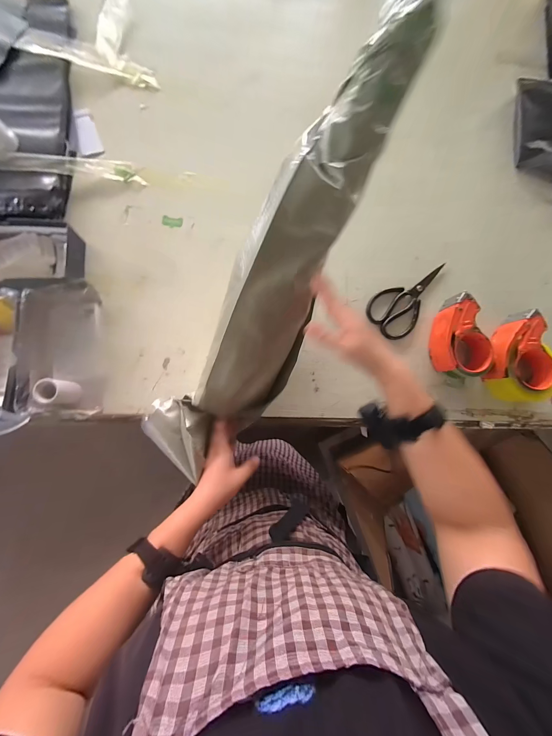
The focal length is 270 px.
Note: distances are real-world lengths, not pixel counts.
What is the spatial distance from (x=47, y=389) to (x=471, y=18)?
3.861 ft

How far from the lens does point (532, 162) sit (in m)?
0.639

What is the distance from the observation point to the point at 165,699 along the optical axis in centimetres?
17.8

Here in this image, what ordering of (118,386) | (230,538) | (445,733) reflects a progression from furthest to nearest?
(118,386), (230,538), (445,733)

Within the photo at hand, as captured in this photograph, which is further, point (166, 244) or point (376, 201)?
point (376, 201)

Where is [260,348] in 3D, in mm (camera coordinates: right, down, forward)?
(-24, -30, 424)

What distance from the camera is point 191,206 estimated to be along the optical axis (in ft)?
1.844

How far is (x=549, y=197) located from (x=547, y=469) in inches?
29.71

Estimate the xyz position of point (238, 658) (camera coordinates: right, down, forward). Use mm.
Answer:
(-28, 218, 204)

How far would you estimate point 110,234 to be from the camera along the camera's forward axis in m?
0.531

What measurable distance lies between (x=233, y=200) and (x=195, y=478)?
1.793 ft

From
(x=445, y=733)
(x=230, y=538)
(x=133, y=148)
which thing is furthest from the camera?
(x=133, y=148)

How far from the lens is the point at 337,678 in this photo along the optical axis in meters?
0.184

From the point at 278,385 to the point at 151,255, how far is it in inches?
14.18

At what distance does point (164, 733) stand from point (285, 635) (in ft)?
0.291

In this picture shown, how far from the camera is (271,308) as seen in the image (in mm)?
398

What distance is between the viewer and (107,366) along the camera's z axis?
0.509 meters

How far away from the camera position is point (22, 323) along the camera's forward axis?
1.490ft

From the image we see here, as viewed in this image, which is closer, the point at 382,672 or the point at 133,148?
the point at 382,672

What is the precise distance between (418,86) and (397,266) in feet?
1.469

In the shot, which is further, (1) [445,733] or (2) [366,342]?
(2) [366,342]

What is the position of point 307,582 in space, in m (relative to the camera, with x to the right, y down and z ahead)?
(0.031, 0.212, 0.268)

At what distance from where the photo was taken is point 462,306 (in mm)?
521
